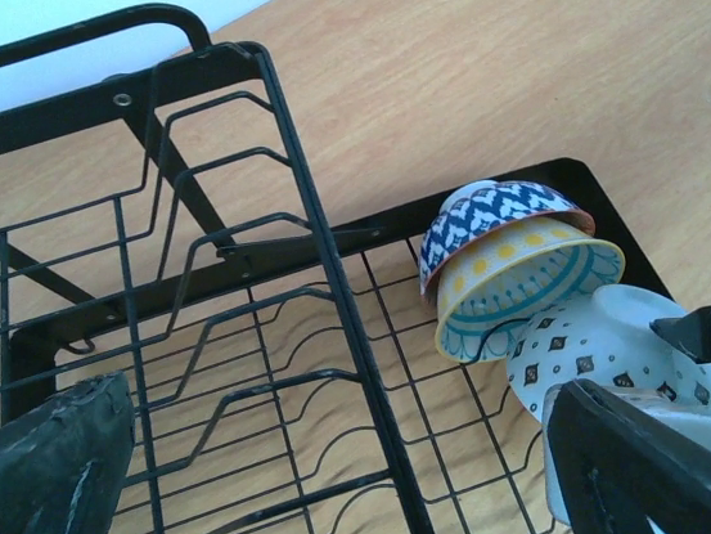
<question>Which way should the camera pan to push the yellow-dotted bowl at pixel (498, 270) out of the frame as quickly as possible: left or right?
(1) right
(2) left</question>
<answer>(2)</answer>
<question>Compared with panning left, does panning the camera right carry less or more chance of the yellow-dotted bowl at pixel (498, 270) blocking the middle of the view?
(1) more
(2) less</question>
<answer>(1)</answer>
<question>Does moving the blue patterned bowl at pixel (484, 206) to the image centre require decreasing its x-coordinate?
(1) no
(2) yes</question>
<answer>(2)</answer>
